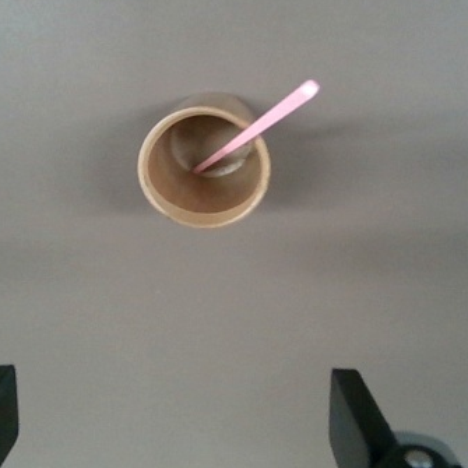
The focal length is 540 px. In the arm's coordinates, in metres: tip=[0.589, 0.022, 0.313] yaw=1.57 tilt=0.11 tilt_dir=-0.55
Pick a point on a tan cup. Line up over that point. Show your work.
Tan cup: pixel (215, 197)
Where the gripper would land: (214, 205)
Error right in the image: about 0.000 m
Error up in the image: about -0.002 m
Image right, in the arm's axes = (cos(yaw), sin(yaw)) = (cos(1.57), sin(1.57)) = (0.001, 1.000)
Image up, in the arm's axes = (-sin(yaw), cos(yaw)) = (-1.000, 0.001)
Move = error right * image right + error up * image up = 0.000 * (0.001, 1.000) + (-0.002) * (-1.000, 0.001) = (0.002, 0.000) m
Target = tip + move = (0.589, 0.022) + (0.002, 0.000) = (0.591, 0.022) m
Length of the move = sqrt(0.002^2 + 0.000^2) = 0.002 m
Lined up before the move (within 0.02 m)? 0.002 < 0.02, so yes
